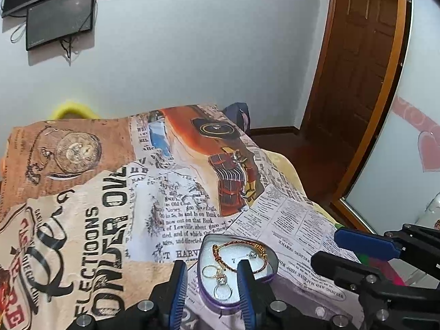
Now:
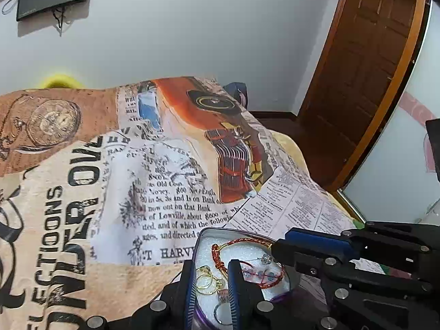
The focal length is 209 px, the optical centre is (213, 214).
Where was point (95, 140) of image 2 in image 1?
[120, 171]
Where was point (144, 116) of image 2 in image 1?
[156, 145]
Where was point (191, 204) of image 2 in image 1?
[198, 218]
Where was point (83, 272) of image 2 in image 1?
[120, 267]
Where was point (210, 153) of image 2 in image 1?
[211, 178]
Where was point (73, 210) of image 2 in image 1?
[109, 224]
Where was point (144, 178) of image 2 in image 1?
[161, 200]
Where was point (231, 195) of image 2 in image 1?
[229, 210]
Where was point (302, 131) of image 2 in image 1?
[306, 143]
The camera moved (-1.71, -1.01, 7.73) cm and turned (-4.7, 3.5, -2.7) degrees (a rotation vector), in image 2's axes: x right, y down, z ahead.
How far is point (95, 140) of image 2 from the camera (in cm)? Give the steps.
Same point in image 1: (120, 171)
Lens distortion: too large to triangulate
Estimated depth ≈ 23.5 cm
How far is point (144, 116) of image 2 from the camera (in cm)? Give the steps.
Same point in image 1: (156, 145)
Lens distortion: too large to triangulate
Estimated depth ≈ 46.6 cm
